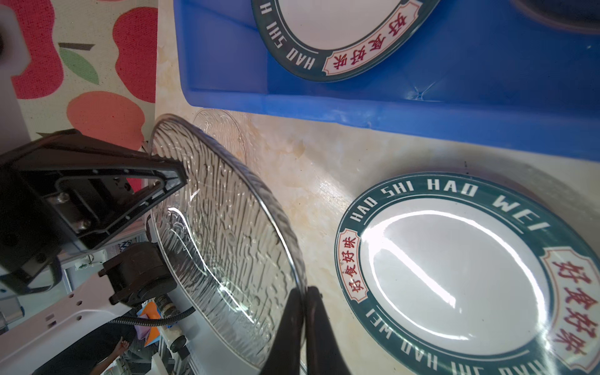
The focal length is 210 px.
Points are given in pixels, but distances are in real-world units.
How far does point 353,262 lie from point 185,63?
0.773ft

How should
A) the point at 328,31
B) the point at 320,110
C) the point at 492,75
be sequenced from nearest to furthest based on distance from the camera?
the point at 320,110 < the point at 492,75 < the point at 328,31

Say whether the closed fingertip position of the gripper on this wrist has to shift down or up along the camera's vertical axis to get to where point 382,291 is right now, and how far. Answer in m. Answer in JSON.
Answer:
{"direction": "down", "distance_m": 0.057}

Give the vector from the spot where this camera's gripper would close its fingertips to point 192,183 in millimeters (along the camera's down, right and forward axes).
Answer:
(-47, -81, 61)

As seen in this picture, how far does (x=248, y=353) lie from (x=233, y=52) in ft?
0.77

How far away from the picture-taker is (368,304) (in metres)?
0.22

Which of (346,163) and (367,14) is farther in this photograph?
(346,163)

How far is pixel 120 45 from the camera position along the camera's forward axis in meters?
0.41

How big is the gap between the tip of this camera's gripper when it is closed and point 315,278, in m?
0.19

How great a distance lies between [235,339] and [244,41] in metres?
0.24

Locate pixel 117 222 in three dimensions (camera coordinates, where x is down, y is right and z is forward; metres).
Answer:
(0.028, -0.129, 0.144)

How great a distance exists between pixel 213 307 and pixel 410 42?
236 mm

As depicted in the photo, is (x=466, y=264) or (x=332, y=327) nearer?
(x=466, y=264)

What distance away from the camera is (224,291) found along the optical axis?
5.99 inches

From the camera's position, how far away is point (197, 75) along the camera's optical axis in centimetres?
18.4

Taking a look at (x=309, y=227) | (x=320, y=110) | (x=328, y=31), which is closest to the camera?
(x=320, y=110)

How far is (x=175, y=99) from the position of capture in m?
0.40

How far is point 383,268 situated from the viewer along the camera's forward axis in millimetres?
209

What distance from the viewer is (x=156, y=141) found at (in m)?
0.17

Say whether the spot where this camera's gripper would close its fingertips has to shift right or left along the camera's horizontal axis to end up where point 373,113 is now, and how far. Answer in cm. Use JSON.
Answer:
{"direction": "right", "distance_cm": 3.2}

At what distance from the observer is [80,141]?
5.53 inches

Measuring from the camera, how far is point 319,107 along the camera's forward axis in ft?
0.36

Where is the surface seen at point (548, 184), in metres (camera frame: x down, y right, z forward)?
(0.004, 0.157, 0.134)

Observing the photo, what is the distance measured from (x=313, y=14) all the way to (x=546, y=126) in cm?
18.5

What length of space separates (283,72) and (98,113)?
0.47 metres

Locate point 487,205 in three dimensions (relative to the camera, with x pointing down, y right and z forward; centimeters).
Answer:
(1.7, 12.8, 14.5)

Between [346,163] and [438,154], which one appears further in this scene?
[346,163]
